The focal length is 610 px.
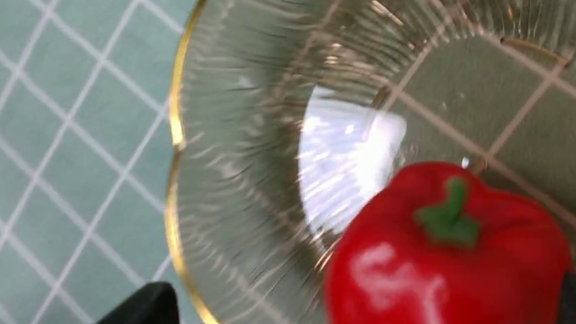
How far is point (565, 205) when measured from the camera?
0.23 meters

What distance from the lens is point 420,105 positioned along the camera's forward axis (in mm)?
259

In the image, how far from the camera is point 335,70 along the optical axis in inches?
10.81

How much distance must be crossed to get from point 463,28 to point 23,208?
0.27 m

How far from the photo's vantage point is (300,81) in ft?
0.90

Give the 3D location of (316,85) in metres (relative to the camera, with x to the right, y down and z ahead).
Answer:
(0.013, -0.034, 0.275)

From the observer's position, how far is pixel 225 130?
27.4 centimetres

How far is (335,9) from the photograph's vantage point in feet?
0.89

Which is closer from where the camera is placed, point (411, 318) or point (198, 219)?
point (411, 318)

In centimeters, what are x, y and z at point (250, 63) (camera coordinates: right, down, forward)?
(-1.6, -4.3, 27.2)

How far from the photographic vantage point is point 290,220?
0.28 metres

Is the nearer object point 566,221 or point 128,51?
point 566,221

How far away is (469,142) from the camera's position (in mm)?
248

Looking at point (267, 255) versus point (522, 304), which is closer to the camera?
point (522, 304)

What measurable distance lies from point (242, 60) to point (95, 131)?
11.4 cm

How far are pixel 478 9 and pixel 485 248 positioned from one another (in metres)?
0.11

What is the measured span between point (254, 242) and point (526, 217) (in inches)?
4.77

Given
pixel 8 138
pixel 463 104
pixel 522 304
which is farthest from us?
pixel 8 138

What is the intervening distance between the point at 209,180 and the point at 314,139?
0.05 m

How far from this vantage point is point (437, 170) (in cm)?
21.3

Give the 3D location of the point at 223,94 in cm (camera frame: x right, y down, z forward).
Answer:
(-2.8, -3.0, 27.3)

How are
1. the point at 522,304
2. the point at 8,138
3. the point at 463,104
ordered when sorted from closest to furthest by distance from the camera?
the point at 522,304, the point at 463,104, the point at 8,138

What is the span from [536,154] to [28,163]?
0.28m
